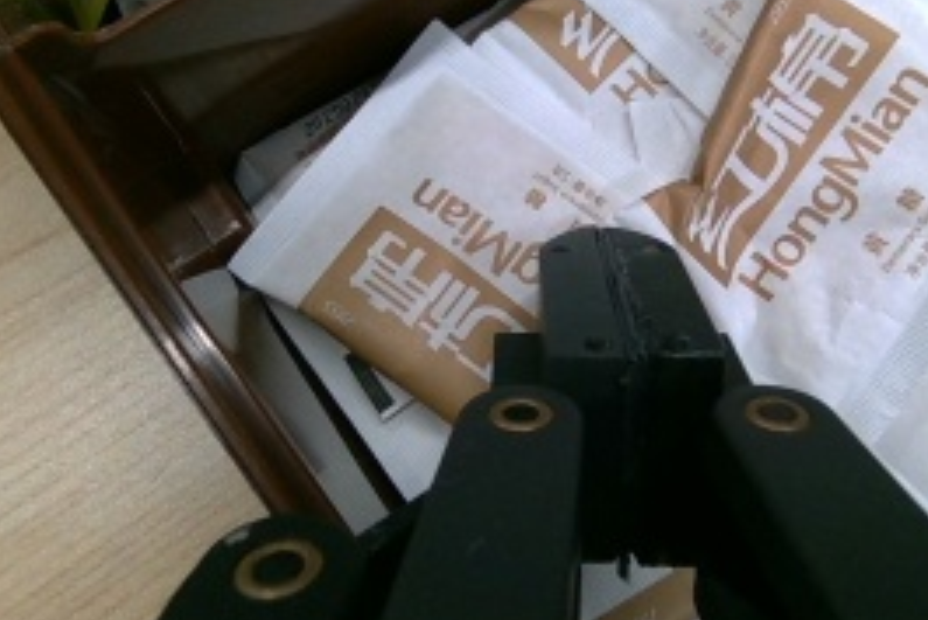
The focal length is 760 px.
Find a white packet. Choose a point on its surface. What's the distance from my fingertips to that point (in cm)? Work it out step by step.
Where the fingertips would meet: pixel (600, 303), depth ≈ 11.4 cm
White packet: pixel (460, 173), depth ≈ 11.3 cm
Forward = object depth - fingertip depth = 11.3 - 11.4 = -0.1 cm
Right of the fingertips ≈ -2.1 cm
Down from the fingertips ≈ -1.9 cm
Straight-line distance = √(forward² + right² + down²) = √((-0.1)² + (-2.1)² + (-1.9)²) = 2.8 cm
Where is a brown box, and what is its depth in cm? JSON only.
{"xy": [134, 103], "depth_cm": 9.3}
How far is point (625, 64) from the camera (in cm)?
11.8
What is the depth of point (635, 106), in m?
0.116
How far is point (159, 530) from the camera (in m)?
0.121
